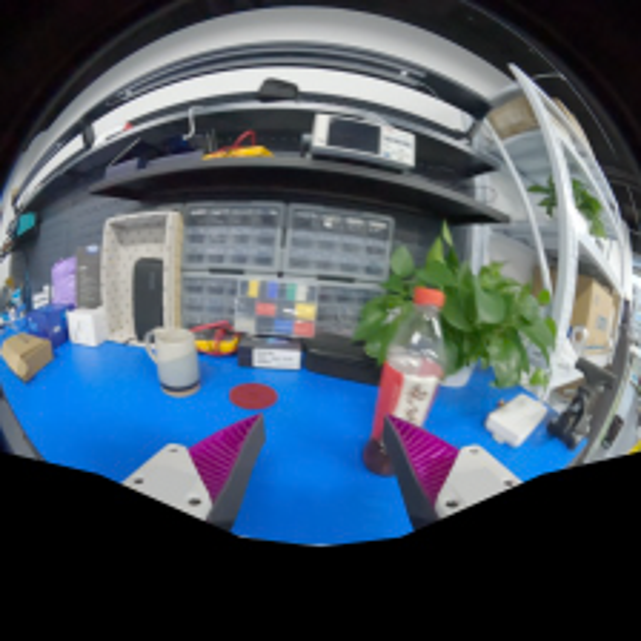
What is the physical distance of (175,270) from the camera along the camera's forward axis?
0.551 metres

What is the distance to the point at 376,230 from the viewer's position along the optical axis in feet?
2.033

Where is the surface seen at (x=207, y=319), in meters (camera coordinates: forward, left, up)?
(0.635, 0.314, 0.000)

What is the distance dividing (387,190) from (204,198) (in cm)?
57.3

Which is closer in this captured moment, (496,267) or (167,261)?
(496,267)

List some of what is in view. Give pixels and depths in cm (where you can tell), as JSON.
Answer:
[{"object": "blue table", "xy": [301, 459], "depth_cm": 28.6}, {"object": "white mug", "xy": [175, 359], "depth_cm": 36.1}, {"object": "green leafy plant", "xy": [473, 310]}, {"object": "small red disc", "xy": [253, 396], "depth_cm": 42.7}, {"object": "clear plastic bottle", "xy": [413, 361]}]

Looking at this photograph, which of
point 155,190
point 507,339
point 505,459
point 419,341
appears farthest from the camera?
point 155,190

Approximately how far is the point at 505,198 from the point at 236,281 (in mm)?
1155

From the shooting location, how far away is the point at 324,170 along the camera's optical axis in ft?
1.491

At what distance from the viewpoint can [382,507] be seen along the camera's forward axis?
8.15 inches

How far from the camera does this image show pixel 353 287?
656mm

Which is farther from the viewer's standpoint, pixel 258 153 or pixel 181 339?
pixel 258 153

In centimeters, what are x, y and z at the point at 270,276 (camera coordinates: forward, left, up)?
(62.3, 13.2, 11.0)

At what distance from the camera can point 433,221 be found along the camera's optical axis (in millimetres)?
796

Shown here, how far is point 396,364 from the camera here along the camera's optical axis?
23.2 centimetres

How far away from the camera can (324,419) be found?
38.1 centimetres

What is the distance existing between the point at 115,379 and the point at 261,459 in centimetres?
37.6

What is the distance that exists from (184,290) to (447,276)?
63.3cm
